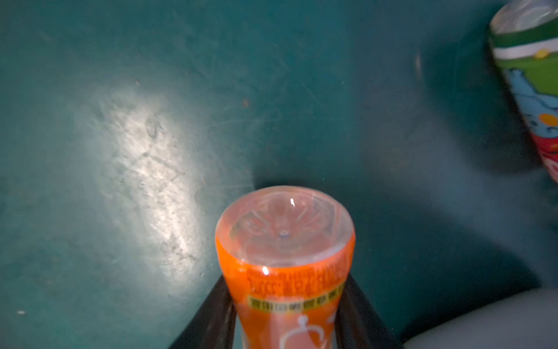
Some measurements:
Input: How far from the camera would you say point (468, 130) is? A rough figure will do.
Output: 13 centimeters
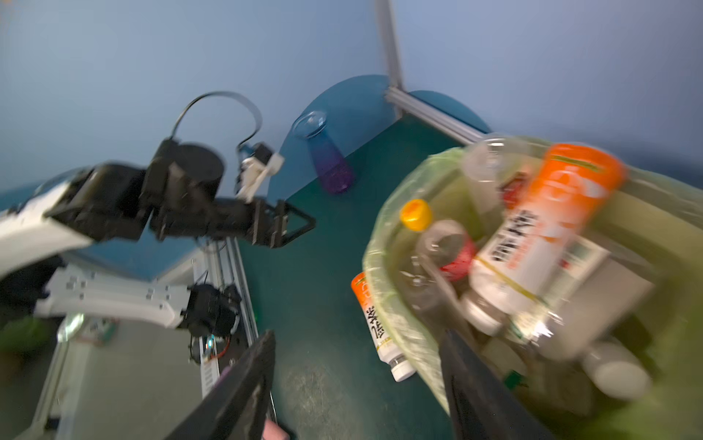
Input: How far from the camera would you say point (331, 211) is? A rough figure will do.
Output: 73 centimeters
